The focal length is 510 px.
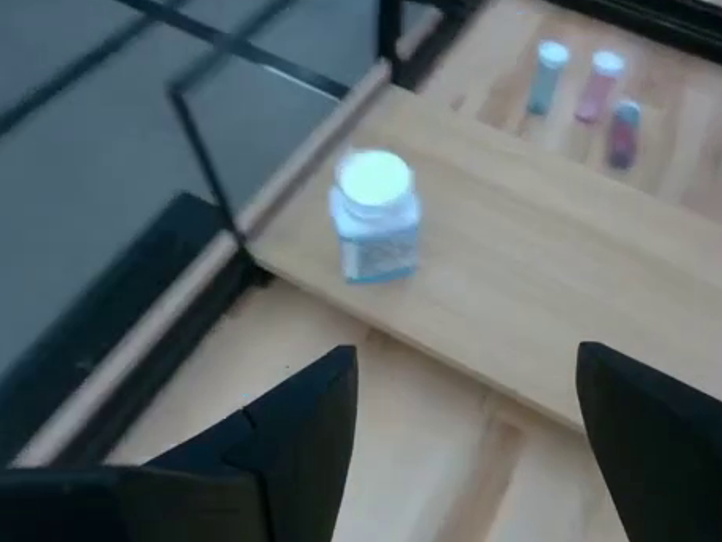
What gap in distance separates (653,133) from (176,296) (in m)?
0.45

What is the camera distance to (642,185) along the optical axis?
43.2 cm

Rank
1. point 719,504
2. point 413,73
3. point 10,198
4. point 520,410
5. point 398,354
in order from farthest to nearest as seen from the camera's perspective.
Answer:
point 10,198 > point 413,73 > point 398,354 > point 520,410 > point 719,504

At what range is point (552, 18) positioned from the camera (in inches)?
21.97

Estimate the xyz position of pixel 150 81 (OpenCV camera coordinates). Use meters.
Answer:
(-0.680, -0.621, 1.763)

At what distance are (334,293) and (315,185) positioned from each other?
8.9cm

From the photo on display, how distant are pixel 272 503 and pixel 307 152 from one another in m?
0.39

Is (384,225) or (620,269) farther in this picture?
(620,269)

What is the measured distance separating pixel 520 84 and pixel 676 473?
19.67 inches

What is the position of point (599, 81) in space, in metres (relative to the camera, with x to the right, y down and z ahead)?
(0.221, -0.176, 0.451)

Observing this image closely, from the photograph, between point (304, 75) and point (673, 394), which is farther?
point (304, 75)

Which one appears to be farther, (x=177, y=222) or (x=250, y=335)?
(x=177, y=222)

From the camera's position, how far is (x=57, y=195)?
1524mm

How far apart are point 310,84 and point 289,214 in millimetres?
1479

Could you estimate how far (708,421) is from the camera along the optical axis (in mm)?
63

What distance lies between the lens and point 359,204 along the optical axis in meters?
0.27

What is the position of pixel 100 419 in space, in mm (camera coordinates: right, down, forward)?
(-159, 91, 331)

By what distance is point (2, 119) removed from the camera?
1681mm

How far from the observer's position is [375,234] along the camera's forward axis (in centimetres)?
28.7

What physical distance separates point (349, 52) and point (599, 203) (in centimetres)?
162.7

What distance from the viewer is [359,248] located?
0.981 ft

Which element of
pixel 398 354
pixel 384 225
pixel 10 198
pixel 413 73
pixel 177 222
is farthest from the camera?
pixel 10 198

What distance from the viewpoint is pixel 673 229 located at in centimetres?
35.3
